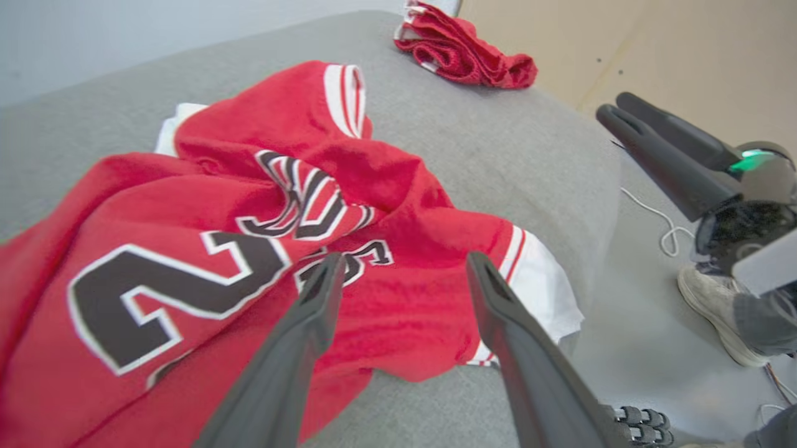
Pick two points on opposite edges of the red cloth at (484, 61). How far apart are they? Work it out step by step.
Real span: about 19.3 cm
Opposite edges: (401, 25), (532, 82)
Apparent span = sqrt((532 - 401)^2 + (82 - 25)^2) = 143 px
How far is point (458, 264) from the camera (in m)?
0.176
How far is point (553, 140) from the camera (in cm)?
36.4
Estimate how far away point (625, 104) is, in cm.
19.7
